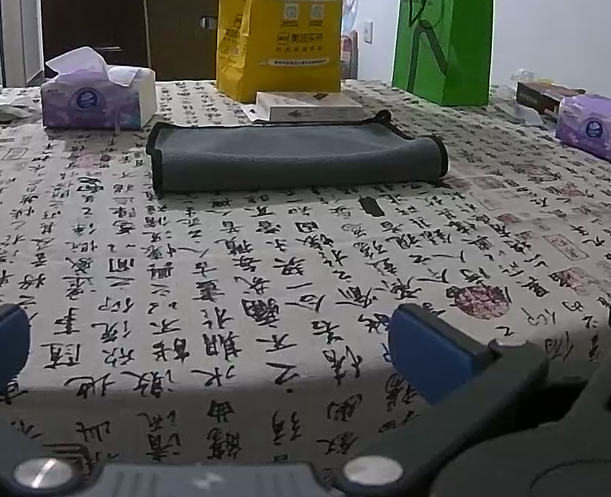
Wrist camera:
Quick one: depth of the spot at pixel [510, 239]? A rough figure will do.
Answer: about 449 millimetres
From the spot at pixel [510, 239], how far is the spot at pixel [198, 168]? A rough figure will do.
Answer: about 275 millimetres
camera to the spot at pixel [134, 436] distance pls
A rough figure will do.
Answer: about 271 millimetres
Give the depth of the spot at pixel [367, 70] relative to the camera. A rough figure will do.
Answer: about 2296 millimetres
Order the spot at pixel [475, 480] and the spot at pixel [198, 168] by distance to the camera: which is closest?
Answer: the spot at pixel [475, 480]
